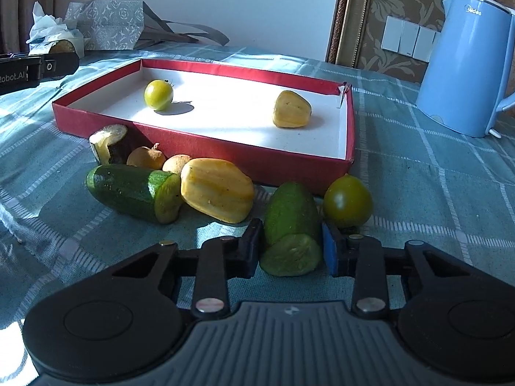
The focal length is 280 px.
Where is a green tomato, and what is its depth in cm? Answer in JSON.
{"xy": [347, 202], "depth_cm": 17.2}
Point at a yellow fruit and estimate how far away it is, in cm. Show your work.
Position in the image: (292, 109)
Edges: (273, 107), (311, 113)
Span in the image = √((311 - 273)² + (113 - 107)²) = 38 px
Physical span ≈ 4.2 cm
Distance = focal length × physical span / span in the image = 280 × 4.2 / 38 = 30.9 cm
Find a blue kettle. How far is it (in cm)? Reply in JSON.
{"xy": [473, 69], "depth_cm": 34.5}
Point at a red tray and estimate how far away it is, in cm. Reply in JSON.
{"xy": [205, 150], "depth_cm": 19.7}
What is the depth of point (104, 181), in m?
0.151
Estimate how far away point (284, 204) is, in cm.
14.0
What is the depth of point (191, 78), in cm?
36.4
